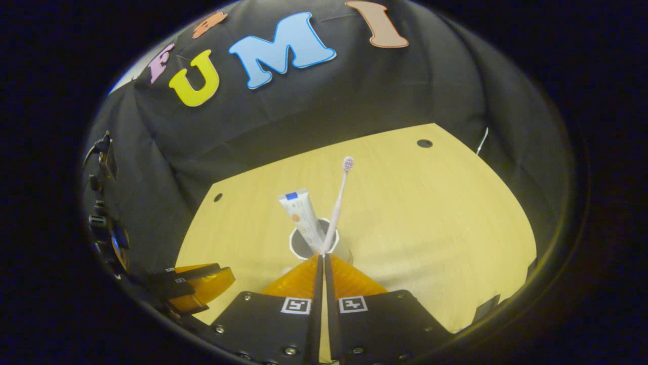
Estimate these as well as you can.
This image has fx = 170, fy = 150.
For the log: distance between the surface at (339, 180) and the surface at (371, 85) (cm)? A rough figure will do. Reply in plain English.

It's about 40 centimetres.

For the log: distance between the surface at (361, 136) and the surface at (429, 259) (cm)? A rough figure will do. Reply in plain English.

It's about 55 centimetres.

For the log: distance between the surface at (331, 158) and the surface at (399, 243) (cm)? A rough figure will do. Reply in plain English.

It's about 38 centimetres.

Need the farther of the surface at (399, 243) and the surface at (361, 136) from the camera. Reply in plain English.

Probably the surface at (361, 136).

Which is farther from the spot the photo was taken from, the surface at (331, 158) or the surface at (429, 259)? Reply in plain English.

It's the surface at (331, 158).

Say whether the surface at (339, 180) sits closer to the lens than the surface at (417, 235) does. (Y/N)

N

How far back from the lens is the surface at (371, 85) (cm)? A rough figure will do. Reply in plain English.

It's 42 centimetres away.

